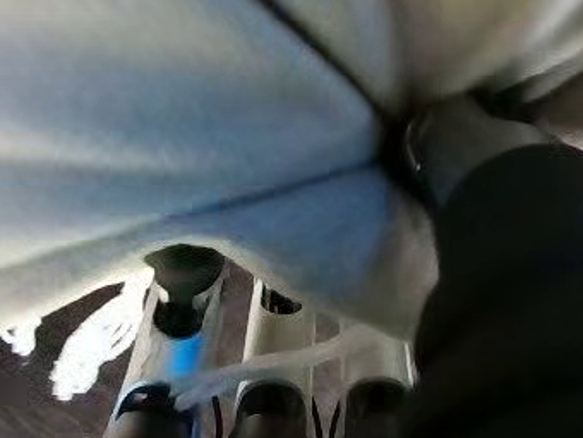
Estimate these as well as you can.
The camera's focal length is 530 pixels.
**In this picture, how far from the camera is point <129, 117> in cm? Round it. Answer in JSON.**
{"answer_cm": 7}

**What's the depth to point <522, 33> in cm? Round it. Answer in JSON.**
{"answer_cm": 7}

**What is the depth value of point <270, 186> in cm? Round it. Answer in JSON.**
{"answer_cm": 8}

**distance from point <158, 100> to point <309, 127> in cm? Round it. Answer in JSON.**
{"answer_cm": 2}

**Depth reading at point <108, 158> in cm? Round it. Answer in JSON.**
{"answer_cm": 7}

